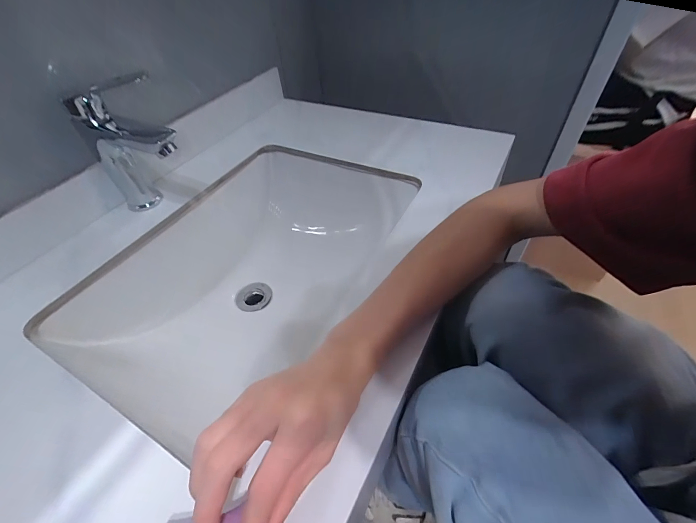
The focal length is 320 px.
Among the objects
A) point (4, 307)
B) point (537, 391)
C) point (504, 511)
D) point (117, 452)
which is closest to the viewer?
point (504, 511)

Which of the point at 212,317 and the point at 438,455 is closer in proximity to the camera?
the point at 438,455

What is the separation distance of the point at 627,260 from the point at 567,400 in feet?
0.446

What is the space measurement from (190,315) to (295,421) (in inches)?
14.10

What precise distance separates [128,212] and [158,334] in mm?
182

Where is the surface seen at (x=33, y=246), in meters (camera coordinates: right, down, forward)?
(-0.373, -0.018, 0.377)

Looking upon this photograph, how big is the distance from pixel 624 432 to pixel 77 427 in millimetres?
493

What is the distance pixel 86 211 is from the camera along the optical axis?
42.0 cm

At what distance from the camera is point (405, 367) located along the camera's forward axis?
28.4 centimetres

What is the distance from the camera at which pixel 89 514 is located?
23.1cm

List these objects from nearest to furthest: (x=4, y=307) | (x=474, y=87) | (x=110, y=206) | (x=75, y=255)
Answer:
(x=4, y=307), (x=75, y=255), (x=110, y=206), (x=474, y=87)

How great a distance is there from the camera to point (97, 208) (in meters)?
0.436

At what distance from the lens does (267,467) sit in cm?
18.2

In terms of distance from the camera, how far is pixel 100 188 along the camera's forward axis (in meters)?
0.441

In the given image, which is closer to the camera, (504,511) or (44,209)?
(504,511)

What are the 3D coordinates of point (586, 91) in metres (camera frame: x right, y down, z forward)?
(0.402, -0.285, 0.560)

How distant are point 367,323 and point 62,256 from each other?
0.394m

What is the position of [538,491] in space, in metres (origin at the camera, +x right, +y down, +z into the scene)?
(0.134, 0.162, 0.224)

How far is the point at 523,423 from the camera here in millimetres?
243

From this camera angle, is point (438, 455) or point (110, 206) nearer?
point (438, 455)

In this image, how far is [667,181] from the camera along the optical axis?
0.250 metres

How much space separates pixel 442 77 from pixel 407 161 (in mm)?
154

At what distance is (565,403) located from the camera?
29.2 centimetres
